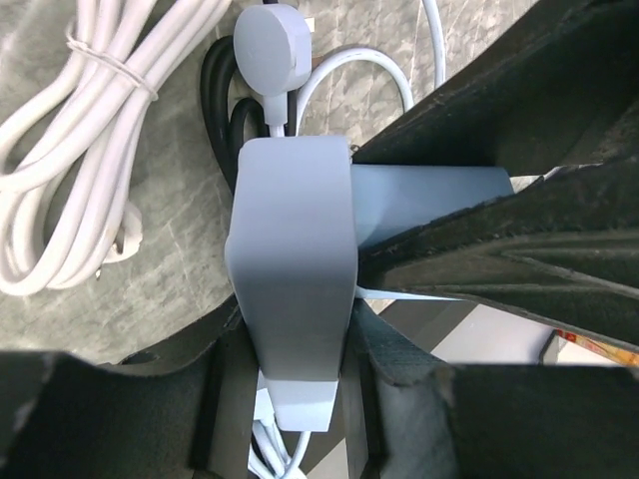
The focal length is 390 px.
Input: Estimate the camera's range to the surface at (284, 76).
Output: around 169 millimeters
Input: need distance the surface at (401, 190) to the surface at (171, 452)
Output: around 74 millimeters
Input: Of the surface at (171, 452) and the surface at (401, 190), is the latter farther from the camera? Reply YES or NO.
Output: YES
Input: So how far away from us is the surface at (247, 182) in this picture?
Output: around 89 millimeters
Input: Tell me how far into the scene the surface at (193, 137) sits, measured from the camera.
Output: around 207 millimeters
